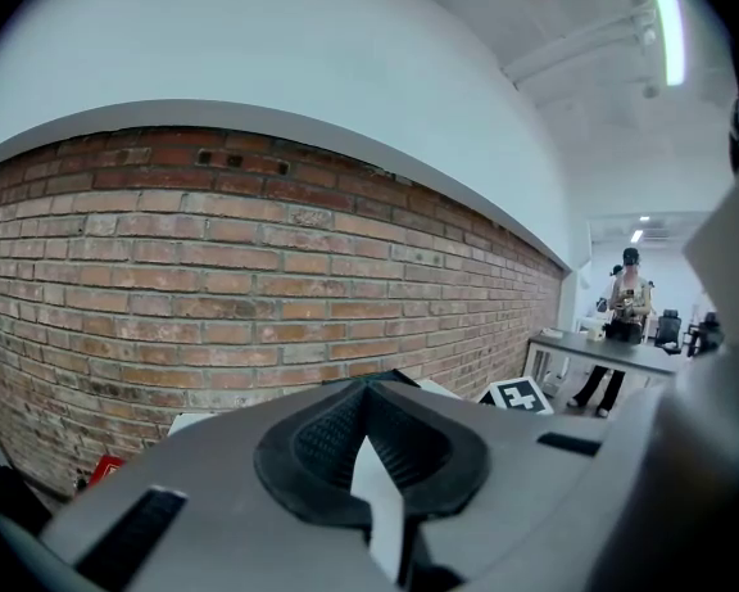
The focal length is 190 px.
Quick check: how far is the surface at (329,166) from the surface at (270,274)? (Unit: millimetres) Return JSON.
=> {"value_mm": 330}
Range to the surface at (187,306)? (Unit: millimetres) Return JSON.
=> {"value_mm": 341}
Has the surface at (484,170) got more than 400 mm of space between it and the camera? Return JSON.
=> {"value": true}
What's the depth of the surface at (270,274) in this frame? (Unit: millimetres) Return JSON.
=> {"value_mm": 427}
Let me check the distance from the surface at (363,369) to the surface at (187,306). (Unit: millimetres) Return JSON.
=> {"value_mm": 498}
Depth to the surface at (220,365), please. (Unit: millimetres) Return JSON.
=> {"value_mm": 386}
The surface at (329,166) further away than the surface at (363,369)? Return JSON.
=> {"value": false}
